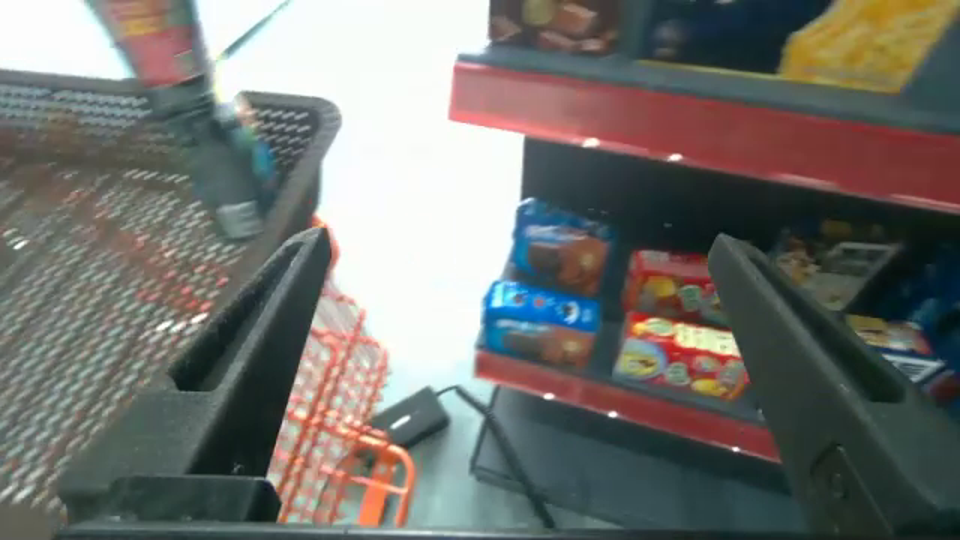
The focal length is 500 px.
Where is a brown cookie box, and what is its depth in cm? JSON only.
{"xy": [551, 24], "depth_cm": 30.6}
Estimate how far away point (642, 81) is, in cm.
29.4
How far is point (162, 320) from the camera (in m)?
0.358
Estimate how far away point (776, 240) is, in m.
0.575
